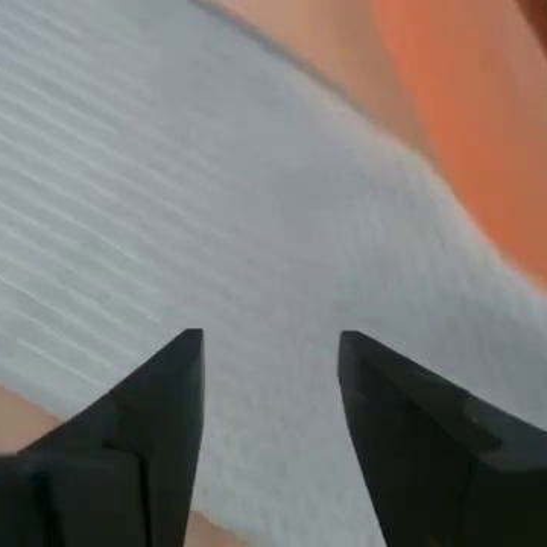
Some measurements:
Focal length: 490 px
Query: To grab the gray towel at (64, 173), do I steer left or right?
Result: left
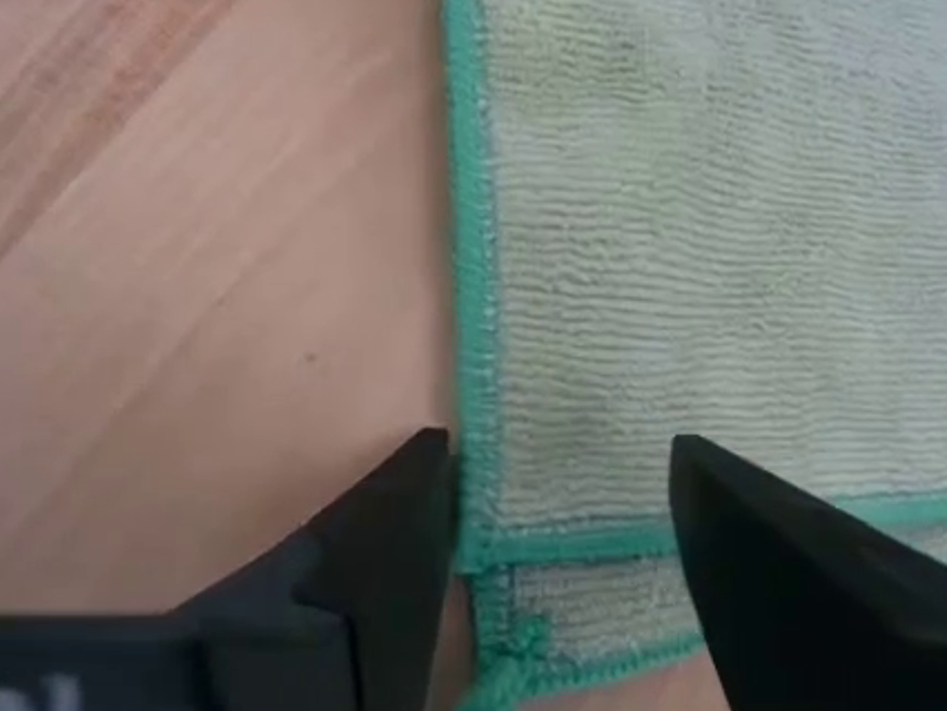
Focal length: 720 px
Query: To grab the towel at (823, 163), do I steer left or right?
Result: right
